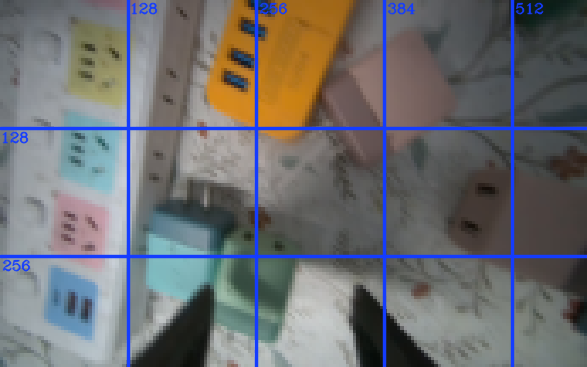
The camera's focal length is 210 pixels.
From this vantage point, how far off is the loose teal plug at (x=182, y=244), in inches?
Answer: 4.3 inches
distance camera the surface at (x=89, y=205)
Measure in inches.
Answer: 4.4 inches
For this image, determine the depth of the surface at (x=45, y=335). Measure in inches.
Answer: 4.9 inches
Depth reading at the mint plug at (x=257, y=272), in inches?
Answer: 4.2 inches
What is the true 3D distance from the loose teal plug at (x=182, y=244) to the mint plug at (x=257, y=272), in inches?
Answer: 1.6 inches
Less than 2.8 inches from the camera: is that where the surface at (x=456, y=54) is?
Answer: No
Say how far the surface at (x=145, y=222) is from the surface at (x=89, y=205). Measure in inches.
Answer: 1.1 inches
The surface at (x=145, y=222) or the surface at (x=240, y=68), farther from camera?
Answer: The surface at (x=145, y=222)
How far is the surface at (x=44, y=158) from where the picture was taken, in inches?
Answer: 4.5 inches
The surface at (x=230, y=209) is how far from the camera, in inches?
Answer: 5.2 inches
